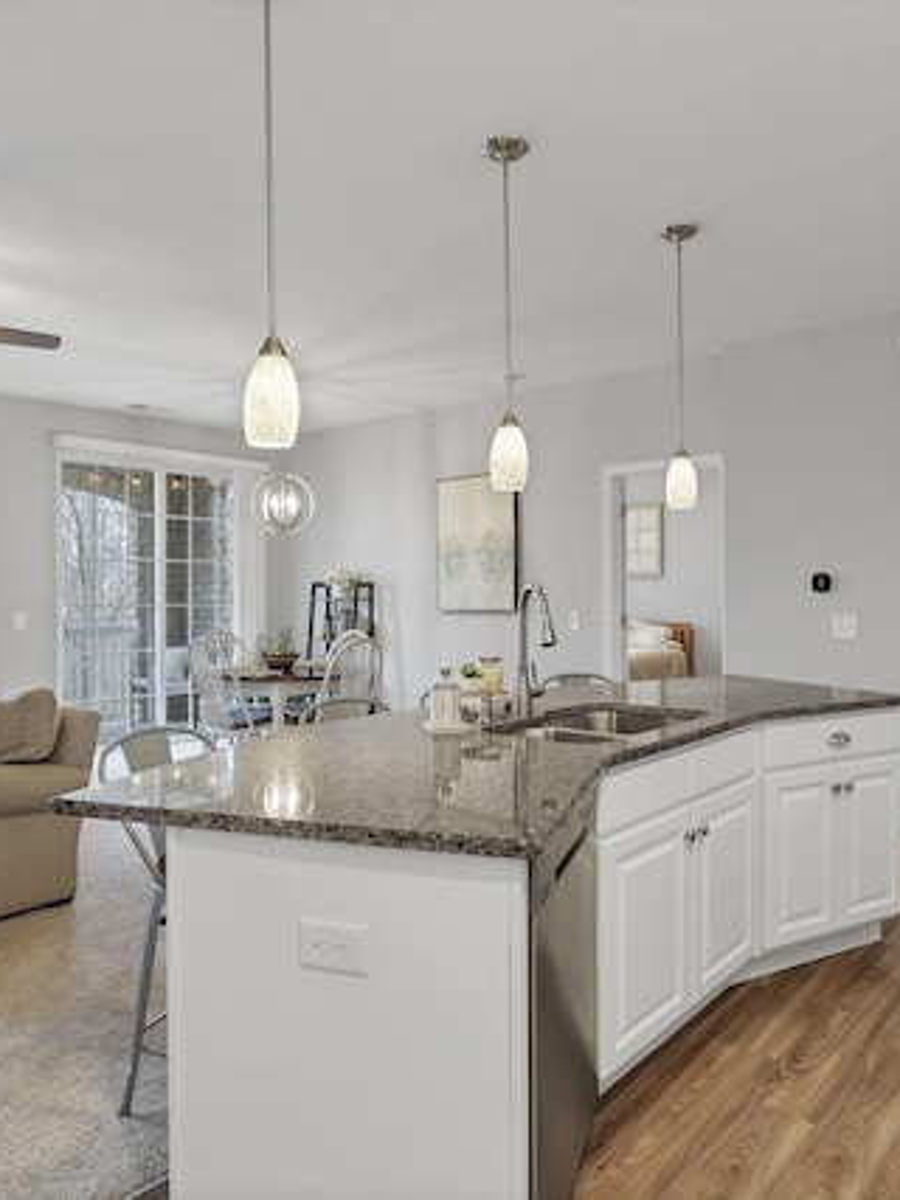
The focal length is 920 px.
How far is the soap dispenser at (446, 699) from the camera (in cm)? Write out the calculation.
Edges: (442, 664), (445, 733)
Actual size ~ 18.9 cm
Size in the image = sqrt((445 - 442)**2 + (733 - 664)**2) = 69 px
Distance from the camera = focal length * actual size / size in the image = 920 * 18.9 / 69 = 252.0 cm
